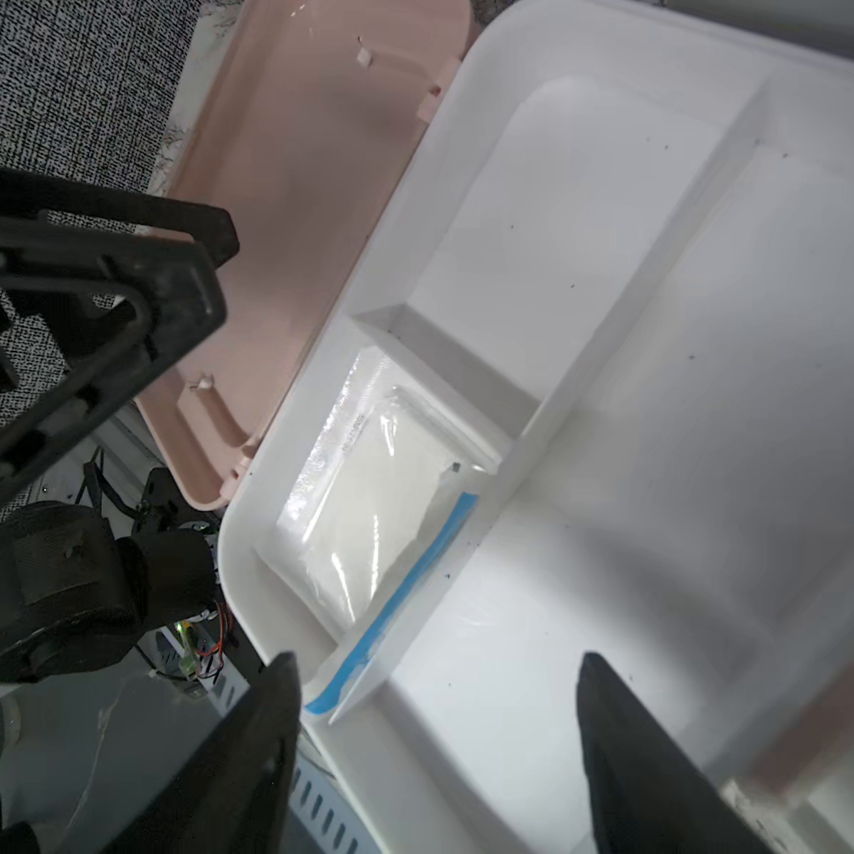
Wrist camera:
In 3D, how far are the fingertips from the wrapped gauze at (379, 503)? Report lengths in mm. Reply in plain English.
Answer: Distance from the claw tips to the wrapped gauze at (379, 503) is estimated at 87 millimeters.
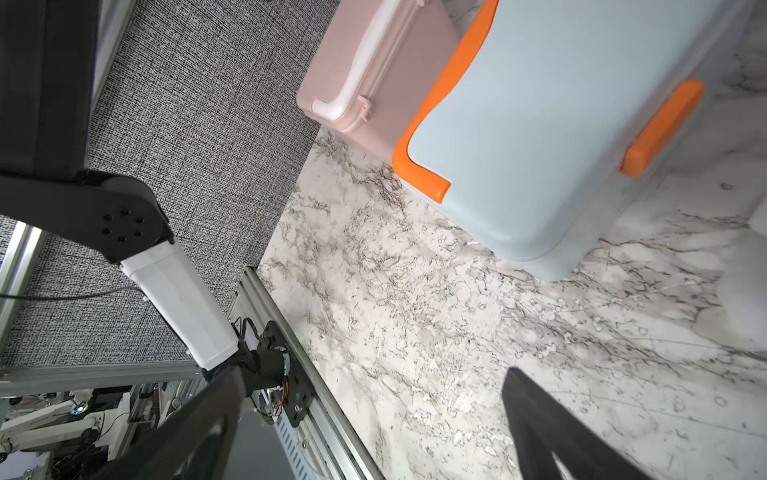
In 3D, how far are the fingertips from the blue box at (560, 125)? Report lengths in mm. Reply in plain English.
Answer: Distance from the claw tips to the blue box at (560, 125) is estimated at 185 millimeters.
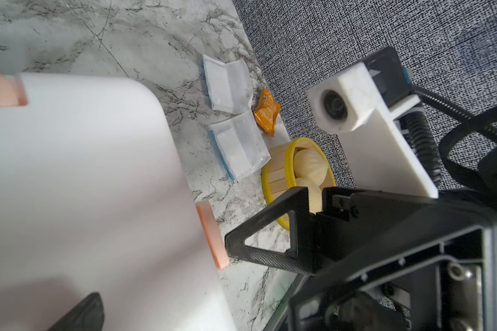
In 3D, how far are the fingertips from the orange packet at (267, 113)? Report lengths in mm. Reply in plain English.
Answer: Distance from the claw tips to the orange packet at (267, 113) is estimated at 435 millimeters.
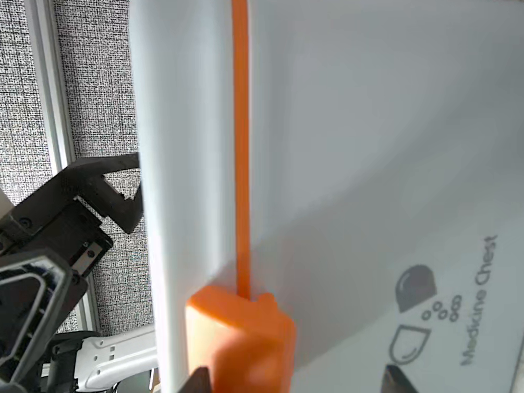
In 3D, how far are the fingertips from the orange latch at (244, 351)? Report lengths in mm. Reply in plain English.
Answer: Distance from the claw tips to the orange latch at (244, 351) is estimated at 20 millimeters.
